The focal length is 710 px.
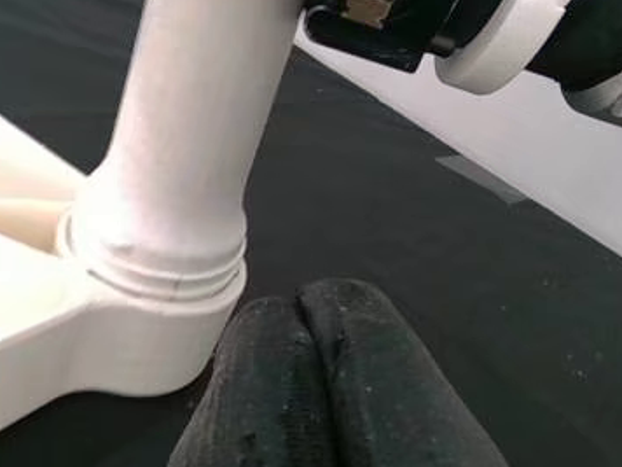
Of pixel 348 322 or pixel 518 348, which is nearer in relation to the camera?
pixel 348 322

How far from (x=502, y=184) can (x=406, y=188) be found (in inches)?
4.45

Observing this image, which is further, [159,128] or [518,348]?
[518,348]

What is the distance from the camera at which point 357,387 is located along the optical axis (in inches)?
2.77

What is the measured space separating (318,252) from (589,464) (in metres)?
0.17

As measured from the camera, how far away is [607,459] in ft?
1.12

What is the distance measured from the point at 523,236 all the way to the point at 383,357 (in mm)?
464

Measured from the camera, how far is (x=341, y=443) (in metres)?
0.07

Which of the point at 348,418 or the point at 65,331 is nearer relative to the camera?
the point at 348,418

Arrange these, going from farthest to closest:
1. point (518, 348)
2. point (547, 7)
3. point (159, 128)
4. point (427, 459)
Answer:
point (518, 348), point (159, 128), point (547, 7), point (427, 459)

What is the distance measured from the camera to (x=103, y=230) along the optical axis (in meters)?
0.21

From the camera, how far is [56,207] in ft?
0.81

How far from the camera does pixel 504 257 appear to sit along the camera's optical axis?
47.6 cm

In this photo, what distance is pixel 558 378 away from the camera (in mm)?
382

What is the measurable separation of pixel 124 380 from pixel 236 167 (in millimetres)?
84

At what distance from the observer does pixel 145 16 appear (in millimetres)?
190

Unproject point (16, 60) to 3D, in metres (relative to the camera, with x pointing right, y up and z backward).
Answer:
(-0.201, 0.118, -0.472)

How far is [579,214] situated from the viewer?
54.5 centimetres

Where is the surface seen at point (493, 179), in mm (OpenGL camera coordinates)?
(146, 43, -585)

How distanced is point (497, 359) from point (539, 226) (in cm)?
19.3

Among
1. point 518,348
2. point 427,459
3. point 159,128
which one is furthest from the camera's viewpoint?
point 518,348

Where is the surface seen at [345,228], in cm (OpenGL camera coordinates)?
(2.0, 0.3, -43.0)

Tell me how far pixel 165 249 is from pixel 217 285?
1.00 inches
